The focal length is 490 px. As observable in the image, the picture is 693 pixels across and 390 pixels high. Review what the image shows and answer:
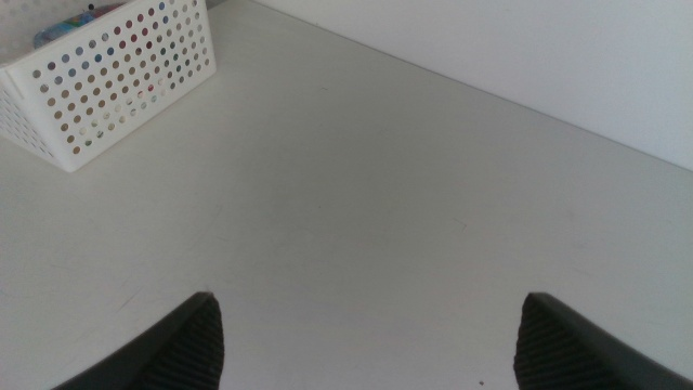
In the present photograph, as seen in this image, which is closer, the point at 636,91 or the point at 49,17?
the point at 636,91

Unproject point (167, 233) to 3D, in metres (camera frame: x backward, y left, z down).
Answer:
(-0.481, 0.175, 0.038)

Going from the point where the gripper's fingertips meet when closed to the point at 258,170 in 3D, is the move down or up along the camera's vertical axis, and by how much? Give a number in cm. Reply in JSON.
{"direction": "up", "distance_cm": 5.8}

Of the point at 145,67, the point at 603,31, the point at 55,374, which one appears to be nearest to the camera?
the point at 55,374

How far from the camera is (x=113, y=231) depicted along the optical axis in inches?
19.07

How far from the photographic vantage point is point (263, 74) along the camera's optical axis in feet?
2.223

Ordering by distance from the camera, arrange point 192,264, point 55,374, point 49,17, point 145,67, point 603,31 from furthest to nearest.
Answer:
1. point 49,17
2. point 145,67
3. point 603,31
4. point 192,264
5. point 55,374

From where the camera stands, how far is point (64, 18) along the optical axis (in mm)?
627

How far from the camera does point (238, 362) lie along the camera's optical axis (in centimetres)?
38.7

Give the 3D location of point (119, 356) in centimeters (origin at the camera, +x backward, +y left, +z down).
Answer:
(-8.4, 3.9, 2.8)

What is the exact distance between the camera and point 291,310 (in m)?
0.419

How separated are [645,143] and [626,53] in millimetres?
108

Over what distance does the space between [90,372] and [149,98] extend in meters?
0.563

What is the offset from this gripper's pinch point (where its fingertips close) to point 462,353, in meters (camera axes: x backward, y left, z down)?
(-0.268, -0.085, 0.094)

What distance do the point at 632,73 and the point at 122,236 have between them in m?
0.536

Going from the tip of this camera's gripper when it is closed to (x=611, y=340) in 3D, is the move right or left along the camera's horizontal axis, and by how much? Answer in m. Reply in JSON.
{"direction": "right", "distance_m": 0.043}

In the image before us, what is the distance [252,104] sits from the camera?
0.627 m

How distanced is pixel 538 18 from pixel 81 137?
0.504m

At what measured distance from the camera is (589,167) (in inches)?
20.81

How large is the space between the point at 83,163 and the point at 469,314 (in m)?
0.436

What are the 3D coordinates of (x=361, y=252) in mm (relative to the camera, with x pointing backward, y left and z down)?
(-458, -14, 55)

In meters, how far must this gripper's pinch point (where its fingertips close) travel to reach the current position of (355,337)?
0.293

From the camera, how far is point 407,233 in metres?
0.473

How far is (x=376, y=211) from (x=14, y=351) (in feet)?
1.091

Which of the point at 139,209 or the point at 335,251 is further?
the point at 139,209

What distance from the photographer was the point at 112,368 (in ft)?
0.262

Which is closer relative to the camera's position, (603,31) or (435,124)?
(603,31)
